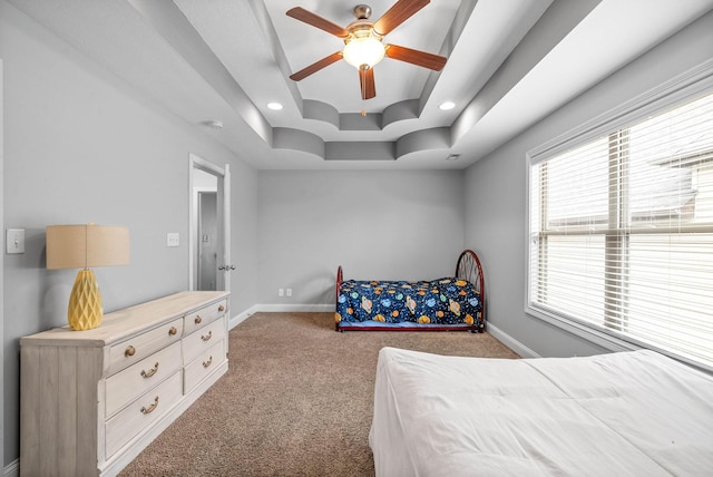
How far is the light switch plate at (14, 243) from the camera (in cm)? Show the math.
Endpoints: (15, 228), (15, 254)
Physical span ≈ 12.9 cm
Span in pixels = 254 - 228 = 26 px
Focal length ≈ 290 px
Depth = focal length * physical span / span in pixels = 290 * 12.9 / 26 = 143.9 cm
